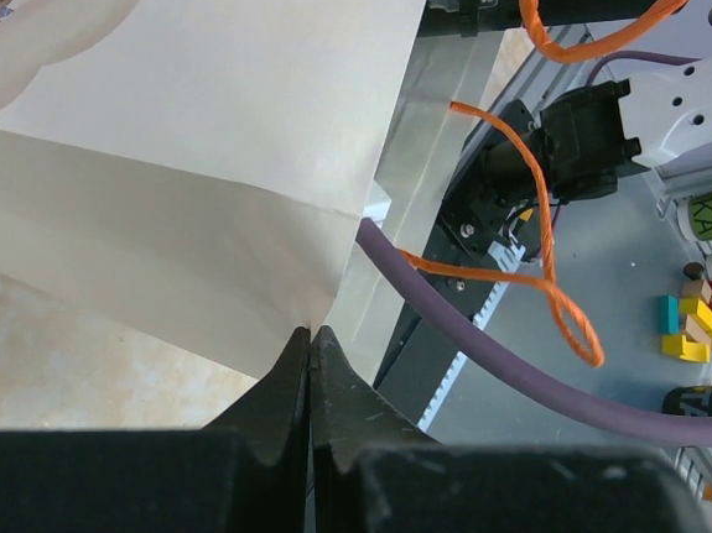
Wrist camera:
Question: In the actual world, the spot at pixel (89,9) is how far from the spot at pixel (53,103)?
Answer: 2.7 cm

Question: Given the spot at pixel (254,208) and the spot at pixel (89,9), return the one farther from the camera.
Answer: the spot at pixel (89,9)

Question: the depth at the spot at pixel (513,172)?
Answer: 51.5 cm

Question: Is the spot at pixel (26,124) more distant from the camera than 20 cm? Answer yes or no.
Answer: no

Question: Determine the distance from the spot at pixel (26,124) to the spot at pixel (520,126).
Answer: 54.2 cm

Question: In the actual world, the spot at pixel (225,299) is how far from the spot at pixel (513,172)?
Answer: 42.5 cm

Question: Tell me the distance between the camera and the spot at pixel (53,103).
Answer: 12.2 cm

